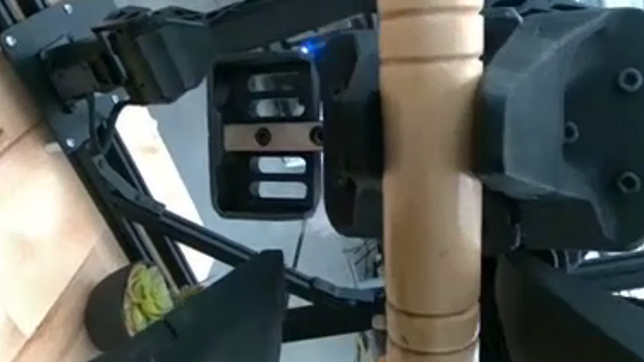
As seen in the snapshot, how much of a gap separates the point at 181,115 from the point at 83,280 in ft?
7.62

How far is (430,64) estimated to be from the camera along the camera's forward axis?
0.304 ft

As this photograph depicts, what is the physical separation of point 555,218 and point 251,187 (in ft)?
0.34

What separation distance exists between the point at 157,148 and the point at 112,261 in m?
0.18

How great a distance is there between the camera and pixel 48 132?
568mm

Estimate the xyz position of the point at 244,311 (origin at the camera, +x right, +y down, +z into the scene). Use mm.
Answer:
(-11, 19, 79)

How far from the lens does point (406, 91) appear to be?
9.5cm

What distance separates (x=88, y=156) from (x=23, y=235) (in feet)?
0.37

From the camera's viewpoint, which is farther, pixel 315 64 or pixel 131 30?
pixel 131 30

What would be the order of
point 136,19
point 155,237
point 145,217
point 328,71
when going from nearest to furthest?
point 328,71 < point 136,19 < point 145,217 < point 155,237

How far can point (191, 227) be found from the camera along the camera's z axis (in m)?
0.63

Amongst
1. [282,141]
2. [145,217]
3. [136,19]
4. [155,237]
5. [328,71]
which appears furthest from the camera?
[155,237]

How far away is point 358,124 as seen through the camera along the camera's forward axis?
3.74 inches

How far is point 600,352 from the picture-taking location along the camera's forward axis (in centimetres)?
6.9

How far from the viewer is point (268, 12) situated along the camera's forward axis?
20.14 inches

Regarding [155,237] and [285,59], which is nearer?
[285,59]

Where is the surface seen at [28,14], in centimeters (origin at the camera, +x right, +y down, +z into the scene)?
(-29.2, -16.6, 56.2)

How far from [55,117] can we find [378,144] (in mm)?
535

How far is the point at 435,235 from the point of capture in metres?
0.10

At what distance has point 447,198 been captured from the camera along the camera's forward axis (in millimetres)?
98

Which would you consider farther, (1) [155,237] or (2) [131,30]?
(1) [155,237]

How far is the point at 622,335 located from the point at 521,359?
0.03 meters

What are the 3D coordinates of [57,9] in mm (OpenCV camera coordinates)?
(-272, -177, 581)
